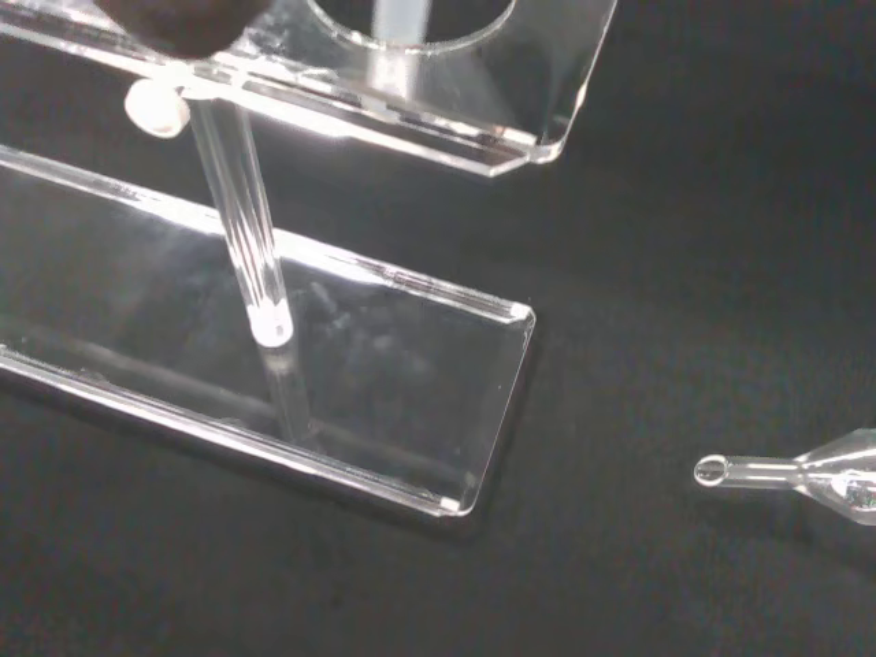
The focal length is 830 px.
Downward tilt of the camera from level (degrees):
59°
